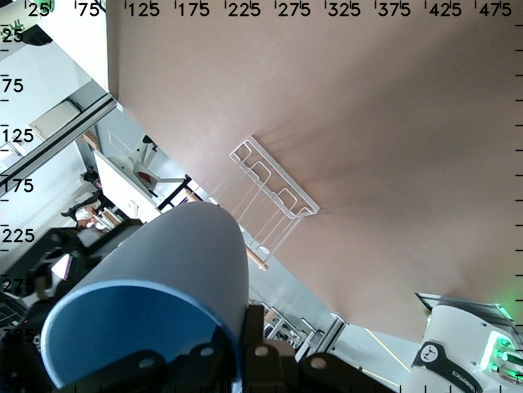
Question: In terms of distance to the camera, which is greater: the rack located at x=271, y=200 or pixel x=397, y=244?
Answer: rack located at x=271, y=200

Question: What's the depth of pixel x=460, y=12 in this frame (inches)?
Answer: 12.6

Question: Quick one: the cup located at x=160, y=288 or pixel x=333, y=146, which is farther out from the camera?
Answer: pixel x=333, y=146

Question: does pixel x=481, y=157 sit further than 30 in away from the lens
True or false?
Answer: false

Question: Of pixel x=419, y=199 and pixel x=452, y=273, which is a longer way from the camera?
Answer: pixel x=452, y=273

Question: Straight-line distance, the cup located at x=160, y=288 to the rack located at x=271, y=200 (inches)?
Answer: 31.0

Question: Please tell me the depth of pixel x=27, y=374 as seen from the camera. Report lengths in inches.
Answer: 10.1

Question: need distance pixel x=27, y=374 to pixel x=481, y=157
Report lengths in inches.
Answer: 19.9

